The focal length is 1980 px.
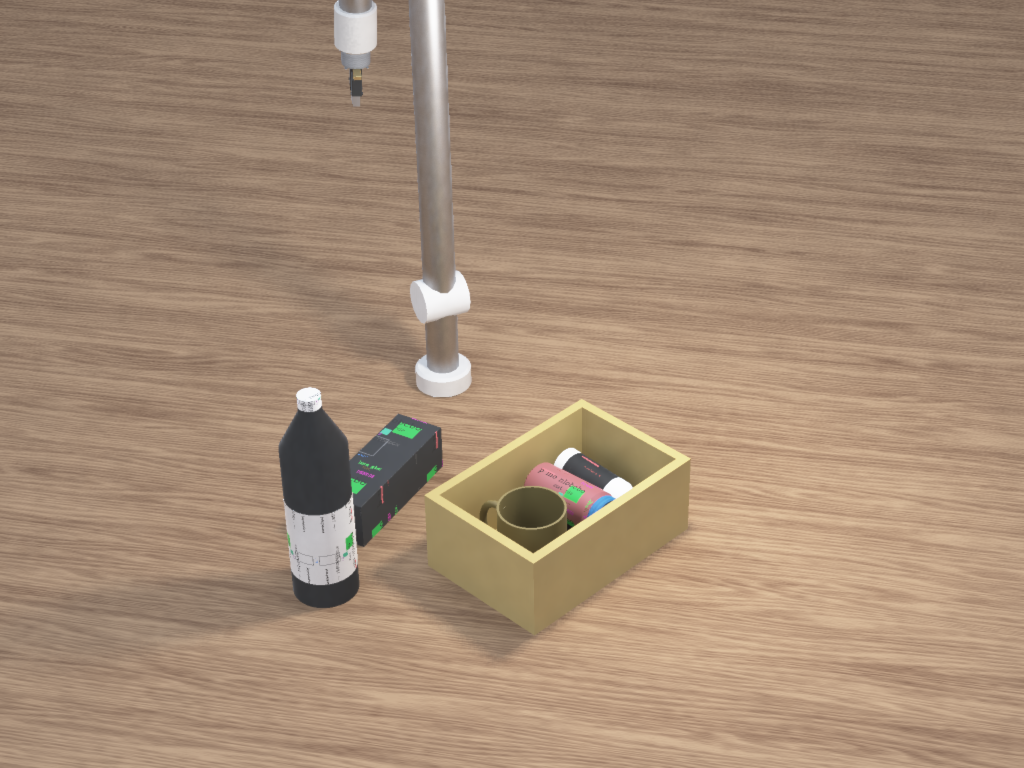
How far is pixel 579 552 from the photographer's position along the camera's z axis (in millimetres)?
2533

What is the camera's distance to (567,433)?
274.0 centimetres

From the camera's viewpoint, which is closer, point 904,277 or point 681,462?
point 681,462

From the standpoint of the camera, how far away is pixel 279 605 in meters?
2.592

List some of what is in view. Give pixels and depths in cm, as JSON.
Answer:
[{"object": "bottle", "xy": [318, 506], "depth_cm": 248.9}]

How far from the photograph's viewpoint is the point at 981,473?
110.14 inches

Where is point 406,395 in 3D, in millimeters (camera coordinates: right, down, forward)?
(-159, 17, 2979)

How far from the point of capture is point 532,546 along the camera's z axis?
2.548 metres

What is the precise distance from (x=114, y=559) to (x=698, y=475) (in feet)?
2.691

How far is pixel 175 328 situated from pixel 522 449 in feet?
2.427

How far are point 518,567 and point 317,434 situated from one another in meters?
0.305

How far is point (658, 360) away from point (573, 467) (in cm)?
39.7

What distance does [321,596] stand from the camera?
8.446ft

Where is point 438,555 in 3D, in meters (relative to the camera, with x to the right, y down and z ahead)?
(-0.098, 0.228, 2.623)

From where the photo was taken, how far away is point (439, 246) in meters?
2.837

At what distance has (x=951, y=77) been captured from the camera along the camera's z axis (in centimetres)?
382.4

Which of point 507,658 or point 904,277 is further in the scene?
point 904,277

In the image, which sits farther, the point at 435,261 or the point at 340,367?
the point at 340,367
